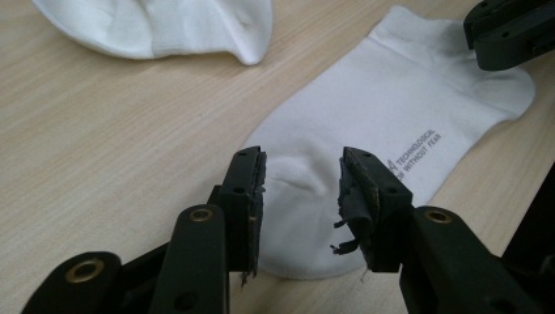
Is it point (x=432, y=263) or point (x=267, y=92) that's farther from the camera? point (x=267, y=92)
Is it point (x=348, y=15) or point (x=13, y=96) that's farther from the camera? point (x=348, y=15)
Is it point (x=261, y=113) or point (x=84, y=208) that's farther from the camera? point (x=261, y=113)
Camera-to-point (x=105, y=143) range, in inches? Just the number. 4.9
Now find how far point (x=432, y=263) is from point (x=13, y=96). Answer in inches. Just the number. 6.9
